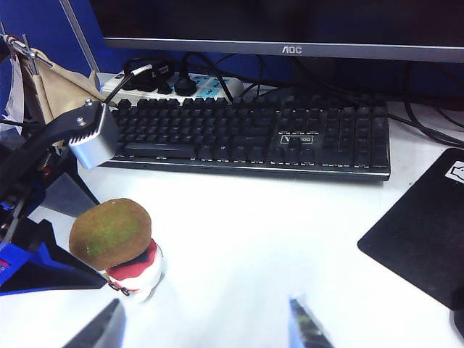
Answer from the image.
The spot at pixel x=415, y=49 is 14 cm above the work surface.
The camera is 31 cm above the work surface.
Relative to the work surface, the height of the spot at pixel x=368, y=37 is 16 cm.
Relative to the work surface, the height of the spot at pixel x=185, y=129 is 4 cm.
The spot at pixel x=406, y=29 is 16 cm above the work surface.
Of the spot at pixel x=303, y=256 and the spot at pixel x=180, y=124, the spot at pixel x=303, y=256 is lower.
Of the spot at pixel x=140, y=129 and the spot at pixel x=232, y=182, the spot at pixel x=140, y=129 is higher.
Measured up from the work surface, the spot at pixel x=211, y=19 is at 17 cm.
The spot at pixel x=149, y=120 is 4 cm above the work surface.
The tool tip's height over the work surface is 22 cm.
